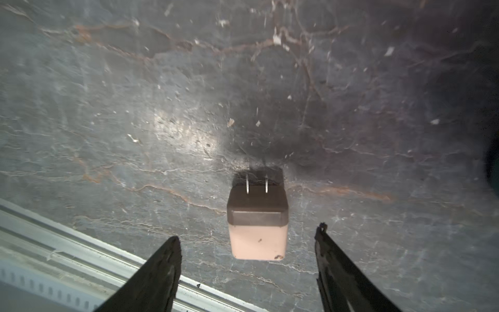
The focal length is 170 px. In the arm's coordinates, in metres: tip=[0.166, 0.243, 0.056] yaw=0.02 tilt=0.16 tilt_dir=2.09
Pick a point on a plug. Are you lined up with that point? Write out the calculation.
Plug: at (257, 230)
Where the gripper would land: (249, 222)
Error right in the image ≈ 0.005 m
Error up in the image ≈ -0.005 m
Image right, in the arm's axes = (cos(yaw), sin(yaw)) = (cos(0.02), sin(0.02)) = (1.000, 0.020)
Image up, in the arm's axes = (-sin(yaw), cos(yaw)) = (-0.020, 1.000)
Move = error right × image right + error up × image up = 0.005 × (1.000, 0.020) + (-0.005) × (-0.020, 1.000) = (0.005, -0.005) m
Goal = tip + move = (0.166, 0.243) + (0.005, -0.005) = (0.171, 0.238) m
Length of the move = √(0.005² + (-0.005)²) = 0.007 m
Lined up (within 0.02 m)? 0.007 < 0.02, so yes
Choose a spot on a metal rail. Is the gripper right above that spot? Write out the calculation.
Metal rail: at (54, 256)
Where the gripper would land: (249, 222)
Error right in the image ≈ -0.209 m
Error up in the image ≈ -0.079 m
Image right, in the arm's axes = (cos(yaw), sin(yaw)) = (cos(0.02), sin(0.02)) = (1.000, 0.020)
Image up, in the arm's axes = (-sin(yaw), cos(yaw)) = (-0.020, 1.000)
Move = error right × image right + error up × image up = -0.209 × (1.000, 0.020) + (-0.079) × (-0.020, 1.000) = (-0.207, -0.083) m
Goal = tip + move = (0.166, 0.243) + (-0.207, -0.083) = (-0.041, 0.160) m
Length of the move = √((-0.207)² + (-0.083)²) = 0.223 m
Lined up (within 0.02 m)? 0.223 ≥ 0.02, so no
